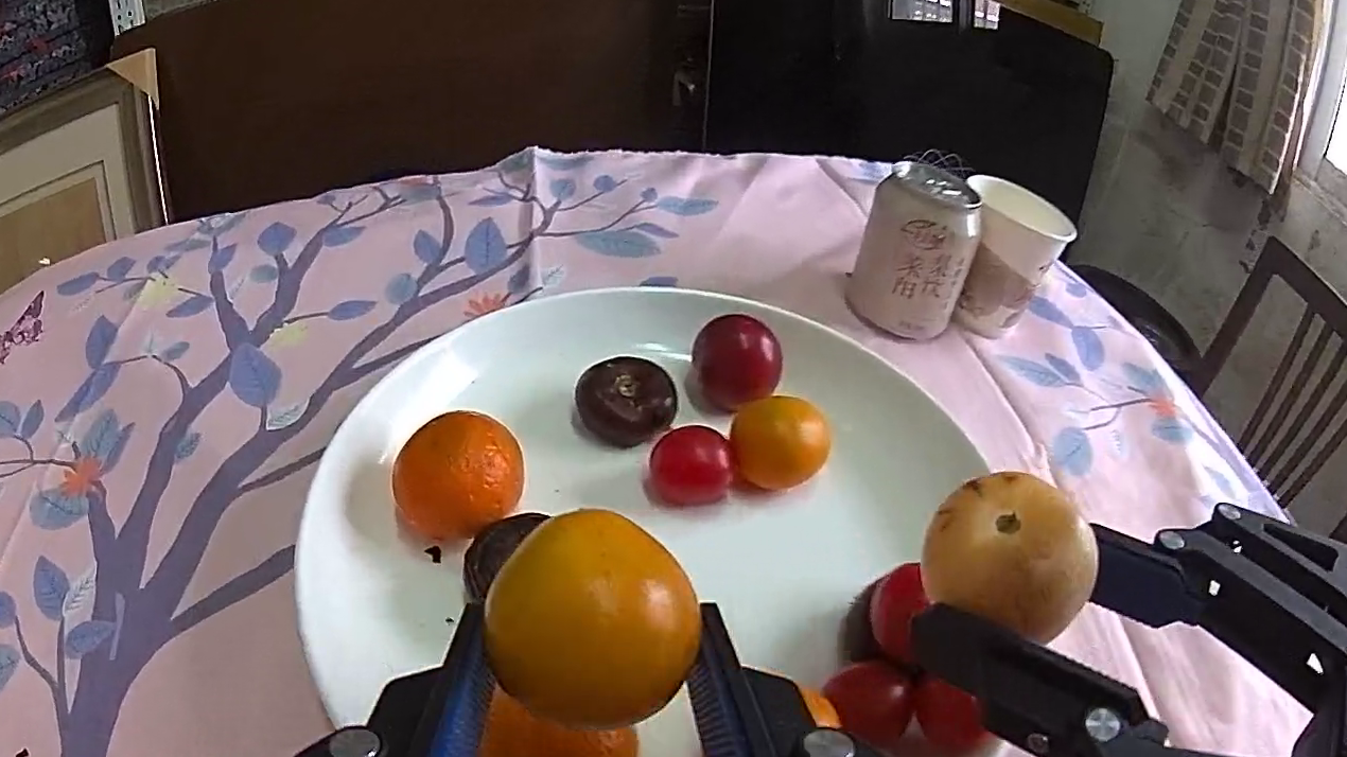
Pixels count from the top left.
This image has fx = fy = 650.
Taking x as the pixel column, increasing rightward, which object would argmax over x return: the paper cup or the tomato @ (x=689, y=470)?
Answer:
The paper cup
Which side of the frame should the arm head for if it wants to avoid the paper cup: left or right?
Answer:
Left
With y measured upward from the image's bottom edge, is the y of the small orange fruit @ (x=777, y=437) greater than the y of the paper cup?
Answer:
No
